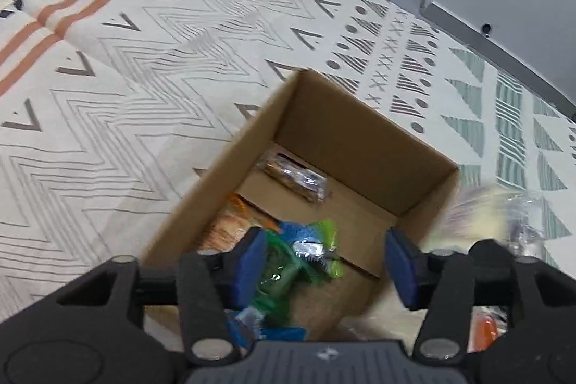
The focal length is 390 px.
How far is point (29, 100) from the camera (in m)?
0.29
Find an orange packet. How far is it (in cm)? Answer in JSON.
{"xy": [227, 227], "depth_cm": 27.1}
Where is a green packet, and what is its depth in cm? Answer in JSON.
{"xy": [303, 256], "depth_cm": 27.2}
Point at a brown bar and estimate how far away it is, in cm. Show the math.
Position in the image: (295, 178)
Endpoints: (266, 158), (325, 195)
Size in pixels = √((325 − 266)² + (195 − 158)²) = 70 px
Physical size ≈ 5.9 cm
Depth = focal length × physical size / size in pixels = 390 × 5.9 / 70 = 32.9 cm
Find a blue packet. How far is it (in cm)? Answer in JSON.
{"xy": [274, 332], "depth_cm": 24.6}
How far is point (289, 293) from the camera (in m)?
0.28
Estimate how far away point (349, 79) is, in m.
0.47
